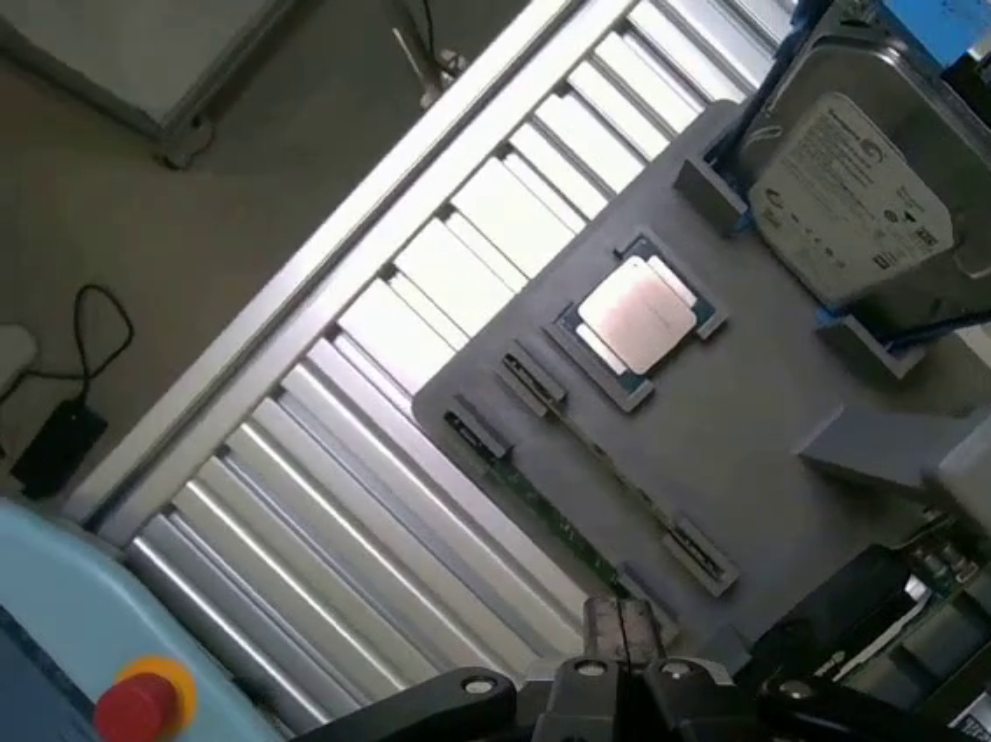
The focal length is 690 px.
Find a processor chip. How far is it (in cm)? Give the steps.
Location: (639, 315)
Endpoints: (606, 280), (671, 349)
Apparent size = sqrt((671 - 606)**2 + (349 - 280)**2) = 95 px
True size ~ 4.2 cm
Depth = focal length * true size / apparent size = 690 * 4.2 / 95 = 30.5 cm
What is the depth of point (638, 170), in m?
0.32
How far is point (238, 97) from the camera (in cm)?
117.4
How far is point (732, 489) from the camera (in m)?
0.32
